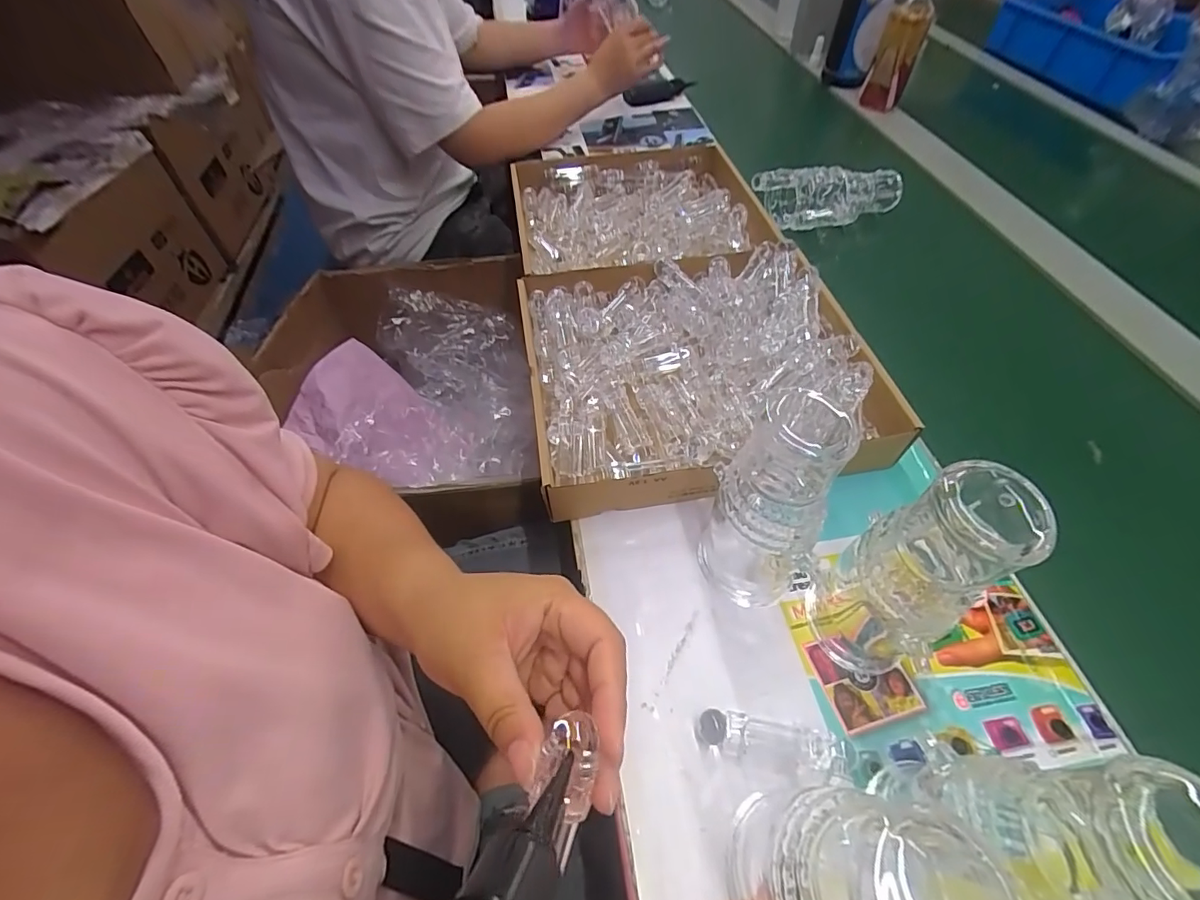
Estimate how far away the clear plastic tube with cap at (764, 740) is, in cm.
32.8
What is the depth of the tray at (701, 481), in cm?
49.7
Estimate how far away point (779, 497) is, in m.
0.307
